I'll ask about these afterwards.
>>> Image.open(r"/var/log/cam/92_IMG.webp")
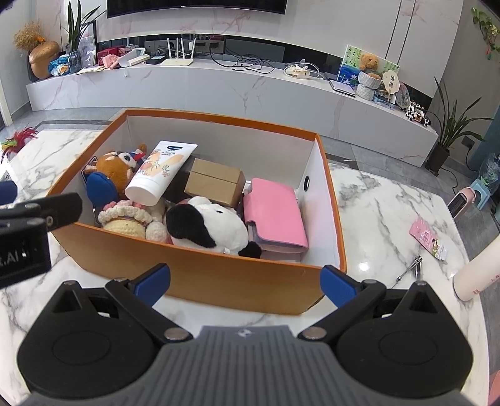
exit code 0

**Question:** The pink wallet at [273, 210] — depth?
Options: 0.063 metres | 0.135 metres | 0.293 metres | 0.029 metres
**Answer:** 0.293 metres

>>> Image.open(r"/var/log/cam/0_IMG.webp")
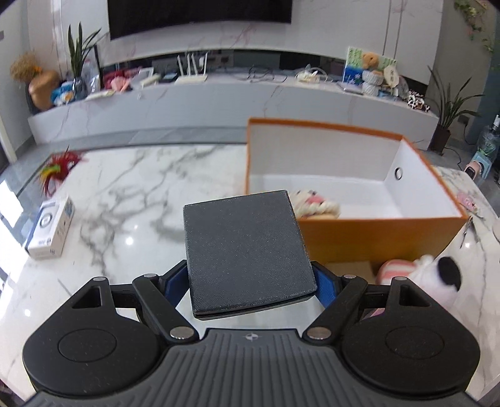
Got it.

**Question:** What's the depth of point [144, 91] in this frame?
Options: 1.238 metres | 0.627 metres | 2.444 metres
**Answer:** 1.238 metres

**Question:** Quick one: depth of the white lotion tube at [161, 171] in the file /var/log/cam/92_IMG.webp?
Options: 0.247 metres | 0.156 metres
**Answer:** 0.247 metres

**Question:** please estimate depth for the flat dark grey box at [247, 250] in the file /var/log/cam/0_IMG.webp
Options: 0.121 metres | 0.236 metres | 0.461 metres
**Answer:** 0.121 metres

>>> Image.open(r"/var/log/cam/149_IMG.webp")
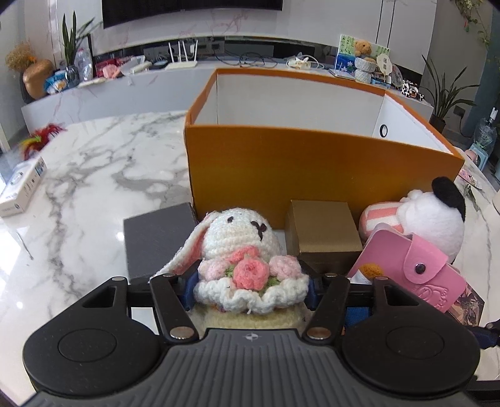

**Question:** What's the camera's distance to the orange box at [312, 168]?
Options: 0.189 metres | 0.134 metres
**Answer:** 0.189 metres

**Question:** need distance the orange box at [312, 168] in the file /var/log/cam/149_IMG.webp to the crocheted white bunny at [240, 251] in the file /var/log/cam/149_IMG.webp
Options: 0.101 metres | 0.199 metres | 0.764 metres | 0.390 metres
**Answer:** 0.101 metres

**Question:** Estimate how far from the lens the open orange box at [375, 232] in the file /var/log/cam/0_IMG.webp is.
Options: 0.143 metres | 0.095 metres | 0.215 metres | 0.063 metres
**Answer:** 0.215 metres

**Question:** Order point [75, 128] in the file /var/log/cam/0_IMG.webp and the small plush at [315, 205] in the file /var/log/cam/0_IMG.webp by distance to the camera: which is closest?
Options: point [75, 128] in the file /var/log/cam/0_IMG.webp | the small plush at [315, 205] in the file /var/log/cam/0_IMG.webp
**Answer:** the small plush at [315, 205] in the file /var/log/cam/0_IMG.webp

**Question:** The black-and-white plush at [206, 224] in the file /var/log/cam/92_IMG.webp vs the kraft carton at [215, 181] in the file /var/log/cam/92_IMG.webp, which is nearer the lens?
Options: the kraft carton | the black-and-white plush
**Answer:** the black-and-white plush

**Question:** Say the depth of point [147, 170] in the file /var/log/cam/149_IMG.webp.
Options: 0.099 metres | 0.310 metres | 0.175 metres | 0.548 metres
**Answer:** 0.310 metres

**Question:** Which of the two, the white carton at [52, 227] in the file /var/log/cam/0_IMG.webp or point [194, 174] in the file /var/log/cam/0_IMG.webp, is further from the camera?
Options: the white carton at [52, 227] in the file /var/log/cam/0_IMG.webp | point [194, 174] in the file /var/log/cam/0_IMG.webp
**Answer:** point [194, 174] in the file /var/log/cam/0_IMG.webp

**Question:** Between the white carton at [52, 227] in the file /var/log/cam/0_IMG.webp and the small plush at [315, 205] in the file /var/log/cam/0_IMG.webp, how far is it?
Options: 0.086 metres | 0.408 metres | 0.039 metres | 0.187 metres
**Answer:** 0.408 metres

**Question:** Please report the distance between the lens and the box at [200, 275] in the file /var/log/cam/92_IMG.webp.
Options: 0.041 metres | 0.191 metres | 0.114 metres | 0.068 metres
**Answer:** 0.191 metres

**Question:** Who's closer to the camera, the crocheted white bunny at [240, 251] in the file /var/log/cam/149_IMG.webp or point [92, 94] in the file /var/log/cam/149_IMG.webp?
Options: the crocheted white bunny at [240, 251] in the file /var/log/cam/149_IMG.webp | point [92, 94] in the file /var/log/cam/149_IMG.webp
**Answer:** the crocheted white bunny at [240, 251] in the file /var/log/cam/149_IMG.webp

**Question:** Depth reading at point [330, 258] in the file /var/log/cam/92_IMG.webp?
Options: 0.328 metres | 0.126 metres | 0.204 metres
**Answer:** 0.204 metres

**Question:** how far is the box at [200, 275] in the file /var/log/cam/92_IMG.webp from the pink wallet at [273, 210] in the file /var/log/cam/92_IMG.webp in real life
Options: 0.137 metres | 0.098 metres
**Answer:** 0.137 metres

